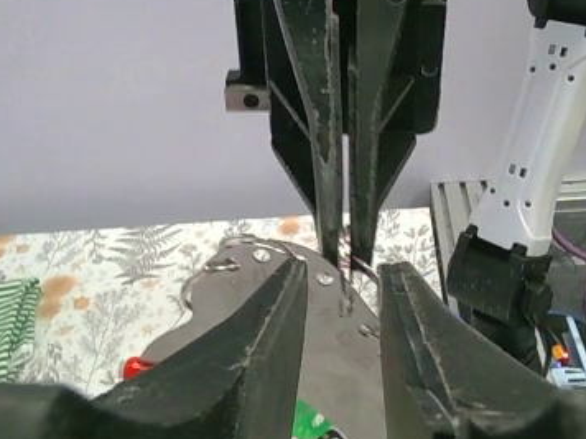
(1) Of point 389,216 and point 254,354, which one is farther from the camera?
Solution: point 389,216
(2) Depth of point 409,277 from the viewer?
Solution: roughly 5.0 in
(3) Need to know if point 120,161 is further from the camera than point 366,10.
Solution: yep
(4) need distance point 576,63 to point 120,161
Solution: roughly 25.1 in
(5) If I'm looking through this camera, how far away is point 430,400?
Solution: roughly 2.9 in
